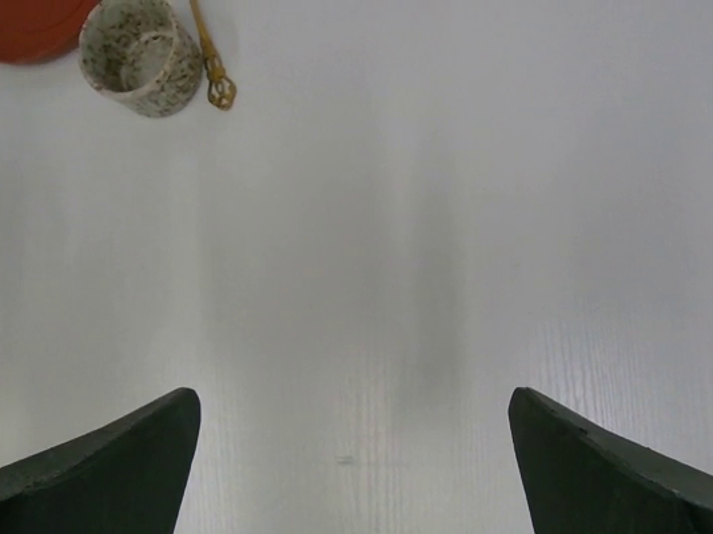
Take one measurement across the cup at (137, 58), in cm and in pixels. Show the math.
Actual size ≈ 7.6 cm
Opposite edges: (80, 58), (202, 58)
Apparent size = 202 - 80 = 122 px
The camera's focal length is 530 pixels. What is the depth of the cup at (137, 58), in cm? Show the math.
Depth = focal length · actual size / apparent size = 530 · 7.6 / 122 = 33.0 cm
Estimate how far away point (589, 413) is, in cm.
30.1
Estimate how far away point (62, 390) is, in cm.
36.7
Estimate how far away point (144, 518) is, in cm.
11.1
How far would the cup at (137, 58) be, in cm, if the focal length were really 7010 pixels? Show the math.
Depth = focal length · actual size / apparent size = 7010 · 7.6 / 122 = 436.7 cm
